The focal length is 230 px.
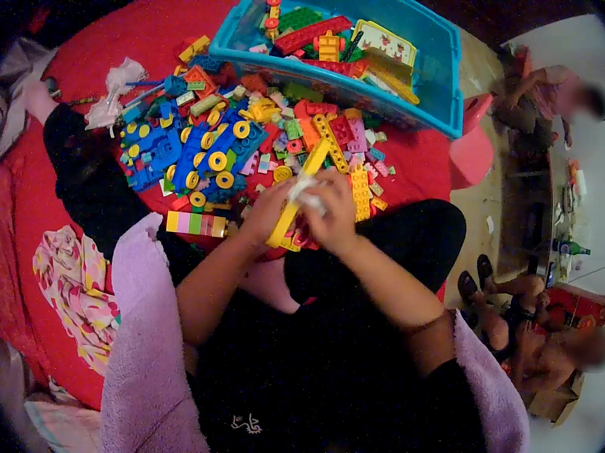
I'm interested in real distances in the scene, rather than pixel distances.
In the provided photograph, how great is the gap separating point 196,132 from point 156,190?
0.132 m

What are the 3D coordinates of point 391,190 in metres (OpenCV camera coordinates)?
(0.182, -0.076, 0.453)

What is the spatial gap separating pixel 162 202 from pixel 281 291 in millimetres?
271

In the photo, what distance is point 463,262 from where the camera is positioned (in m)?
1.296

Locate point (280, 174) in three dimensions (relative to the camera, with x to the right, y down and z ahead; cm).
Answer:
(-3.9, -9.1, 40.2)

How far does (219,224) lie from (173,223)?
2.97 inches

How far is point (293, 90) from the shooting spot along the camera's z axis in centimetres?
34.6

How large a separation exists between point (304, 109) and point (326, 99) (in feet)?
0.155

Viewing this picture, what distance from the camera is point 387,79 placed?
39.7 centimetres

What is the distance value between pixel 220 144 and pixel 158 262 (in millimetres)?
197

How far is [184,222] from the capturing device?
0.330 m

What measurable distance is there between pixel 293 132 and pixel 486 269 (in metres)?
1.669

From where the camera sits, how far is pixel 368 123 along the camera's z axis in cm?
41.4

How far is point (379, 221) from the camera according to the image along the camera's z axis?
44.4 cm

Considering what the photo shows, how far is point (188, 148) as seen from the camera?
0.323 metres

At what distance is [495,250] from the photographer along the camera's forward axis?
4.214ft

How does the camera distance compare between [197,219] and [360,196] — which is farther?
[360,196]

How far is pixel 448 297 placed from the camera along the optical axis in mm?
1278

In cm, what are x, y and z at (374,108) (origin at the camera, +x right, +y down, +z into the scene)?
(12.5, -21.2, 36.6)
